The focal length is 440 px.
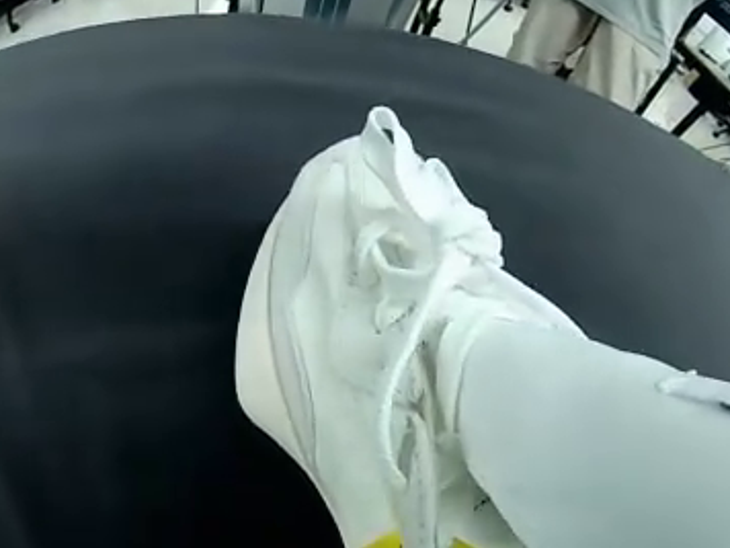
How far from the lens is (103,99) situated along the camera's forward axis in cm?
28.5

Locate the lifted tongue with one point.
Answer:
(651,479)

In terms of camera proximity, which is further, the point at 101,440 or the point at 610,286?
the point at 610,286

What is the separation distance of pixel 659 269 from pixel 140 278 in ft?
1.296

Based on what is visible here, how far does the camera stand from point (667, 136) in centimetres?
50.5

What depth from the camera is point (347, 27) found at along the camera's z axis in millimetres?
402

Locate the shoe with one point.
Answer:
(384,335)

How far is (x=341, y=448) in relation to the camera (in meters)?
0.126

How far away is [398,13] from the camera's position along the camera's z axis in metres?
0.725

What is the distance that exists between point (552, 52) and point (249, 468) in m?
1.138

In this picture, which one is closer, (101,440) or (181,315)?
(101,440)

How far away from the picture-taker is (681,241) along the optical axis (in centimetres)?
36.3

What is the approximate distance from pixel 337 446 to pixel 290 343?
0.039 meters

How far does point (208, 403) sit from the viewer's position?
0.616 feet

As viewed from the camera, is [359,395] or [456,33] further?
[456,33]

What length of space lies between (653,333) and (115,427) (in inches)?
14.10

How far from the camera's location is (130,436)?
17.1 centimetres

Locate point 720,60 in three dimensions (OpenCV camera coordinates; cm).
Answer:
(384.1, -280.6, 330.1)

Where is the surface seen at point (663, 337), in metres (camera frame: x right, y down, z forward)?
(0.232, 0.040, 0.279)
